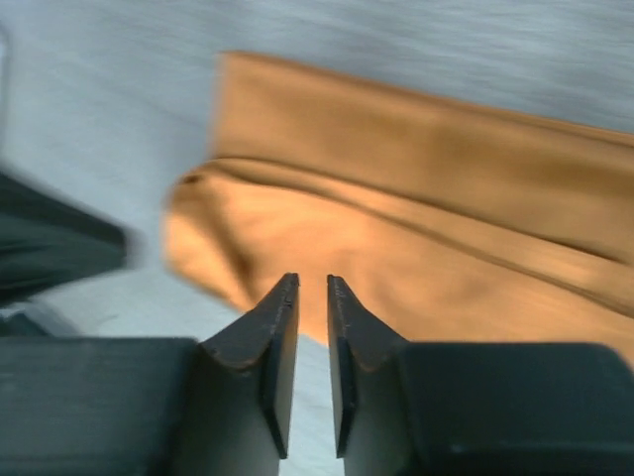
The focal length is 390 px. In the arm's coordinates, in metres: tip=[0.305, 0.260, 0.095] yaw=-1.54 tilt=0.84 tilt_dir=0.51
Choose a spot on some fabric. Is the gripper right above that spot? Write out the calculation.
Fabric: pixel (476, 223)
Spot straight below the gripper: (377, 250)
Gap right in the picture ≈ 0.052 m
Gap up in the picture ≈ 0.018 m
Picture right, in the arm's axes = (cos(yaw), sin(yaw)) = (cos(-1.54), sin(-1.54)) = (0.031, -1.000)
Picture up, in the arm's axes = (-sin(yaw), cos(yaw)) = (1.000, 0.031)
Move = gap right × picture right + gap up × picture up = 0.052 × (0.031, -1.000) + 0.018 × (1.000, 0.031) = (0.020, -0.051) m
New position = tip + move = (0.305, 0.260) + (0.020, -0.051) = (0.325, 0.209) m
Length of the move = √(0.020² + (-0.051)²) = 0.055 m
Lined up (within 0.02 m)? 0.055 ≥ 0.02, so no
